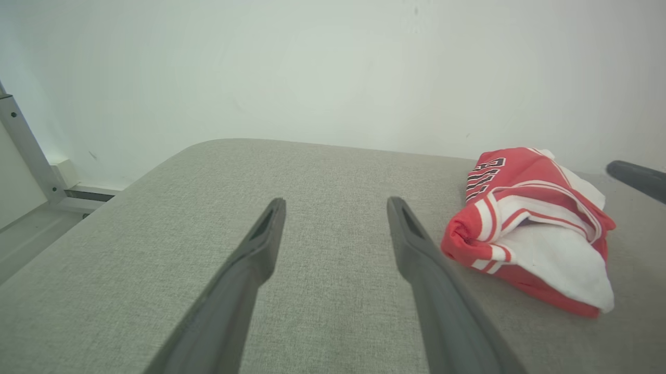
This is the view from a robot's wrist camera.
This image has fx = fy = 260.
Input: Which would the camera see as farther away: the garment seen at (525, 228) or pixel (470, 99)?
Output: pixel (470, 99)
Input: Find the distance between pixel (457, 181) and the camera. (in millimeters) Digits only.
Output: 367
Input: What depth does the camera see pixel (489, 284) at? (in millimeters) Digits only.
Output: 222
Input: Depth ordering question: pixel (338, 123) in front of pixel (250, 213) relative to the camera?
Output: no
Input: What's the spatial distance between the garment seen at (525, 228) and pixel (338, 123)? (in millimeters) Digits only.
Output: 487
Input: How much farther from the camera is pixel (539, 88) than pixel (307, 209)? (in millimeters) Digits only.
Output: 268
